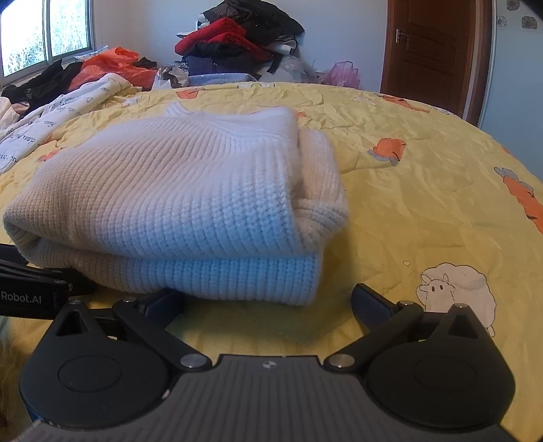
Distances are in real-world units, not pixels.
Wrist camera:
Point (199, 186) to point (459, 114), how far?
Roughly 2790 millimetres
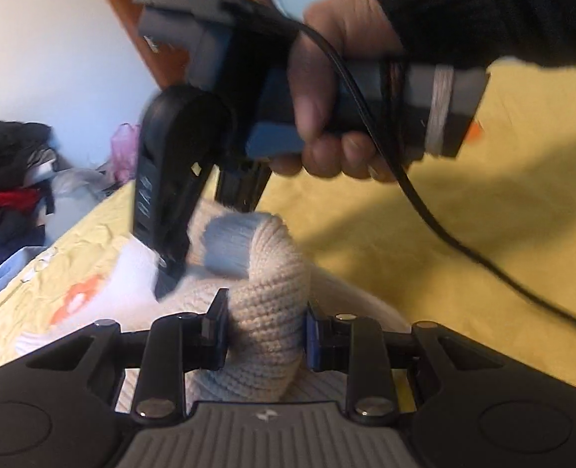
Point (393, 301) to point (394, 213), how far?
Roughly 88 millimetres
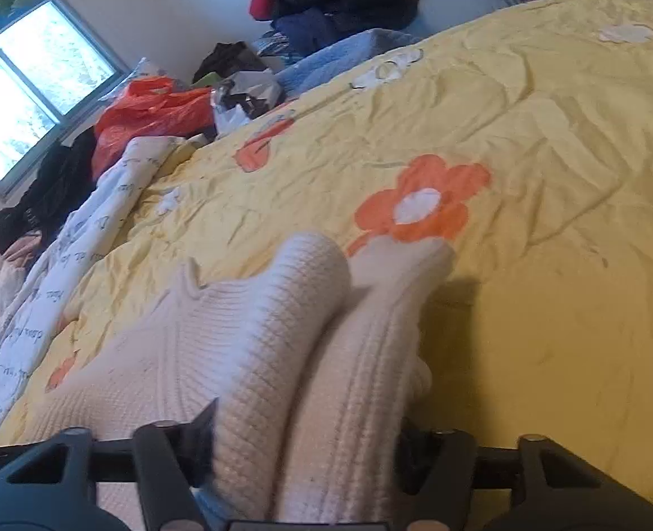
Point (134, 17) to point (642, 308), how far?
Roughly 3019 millimetres
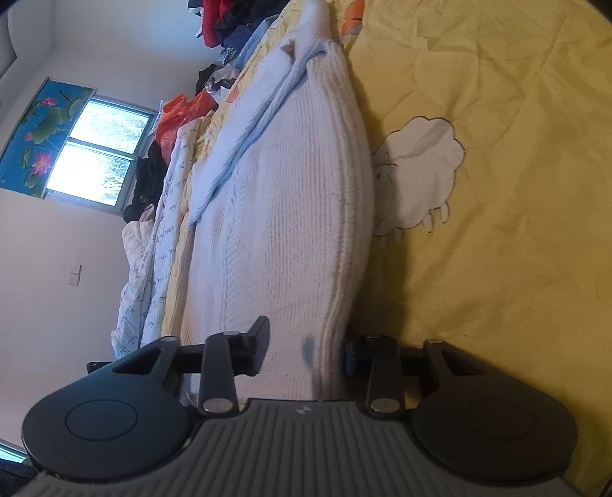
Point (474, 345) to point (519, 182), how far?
Roughly 68 millimetres
